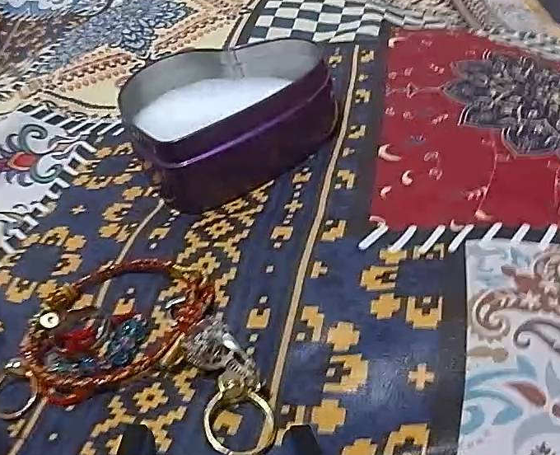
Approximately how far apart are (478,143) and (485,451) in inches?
5.43

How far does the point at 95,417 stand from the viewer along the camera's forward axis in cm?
13.6

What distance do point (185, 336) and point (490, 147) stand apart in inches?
5.74

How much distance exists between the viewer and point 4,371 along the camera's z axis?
155 mm

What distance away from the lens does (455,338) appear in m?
0.132

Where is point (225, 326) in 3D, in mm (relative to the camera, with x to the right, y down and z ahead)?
(-17, 31, 157)

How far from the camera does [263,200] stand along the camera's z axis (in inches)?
8.03

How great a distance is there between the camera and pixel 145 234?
0.652 feet

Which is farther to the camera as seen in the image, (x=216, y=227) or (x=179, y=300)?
(x=216, y=227)

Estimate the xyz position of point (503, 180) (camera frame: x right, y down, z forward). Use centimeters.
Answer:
(8.7, -2.1, 18.5)

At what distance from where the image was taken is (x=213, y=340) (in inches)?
5.87

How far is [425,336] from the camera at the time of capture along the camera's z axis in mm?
136

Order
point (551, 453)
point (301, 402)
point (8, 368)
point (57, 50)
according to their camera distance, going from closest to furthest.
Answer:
point (551, 453), point (301, 402), point (8, 368), point (57, 50)

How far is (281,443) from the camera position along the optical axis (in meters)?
0.122

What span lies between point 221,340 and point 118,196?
0.109 meters

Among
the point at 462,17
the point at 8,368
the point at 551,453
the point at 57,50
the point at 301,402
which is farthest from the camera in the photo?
the point at 462,17

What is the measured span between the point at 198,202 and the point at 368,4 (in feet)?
0.798

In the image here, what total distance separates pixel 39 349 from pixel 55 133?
16.0 cm

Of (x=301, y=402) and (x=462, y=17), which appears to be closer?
(x=301, y=402)

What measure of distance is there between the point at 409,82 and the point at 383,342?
0.541 feet

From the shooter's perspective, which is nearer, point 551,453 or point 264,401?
point 551,453

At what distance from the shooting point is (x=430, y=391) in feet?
0.398

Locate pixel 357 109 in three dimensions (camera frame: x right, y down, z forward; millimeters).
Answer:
(39, -59, 246)
